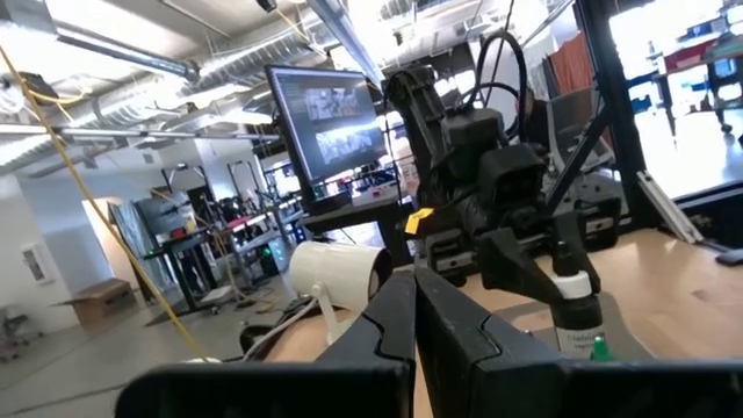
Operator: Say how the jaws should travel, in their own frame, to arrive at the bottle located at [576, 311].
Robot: right: 0.135 metres, down: 0.103 metres, forward: 0.133 metres
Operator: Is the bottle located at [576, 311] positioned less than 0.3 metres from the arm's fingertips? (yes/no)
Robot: yes
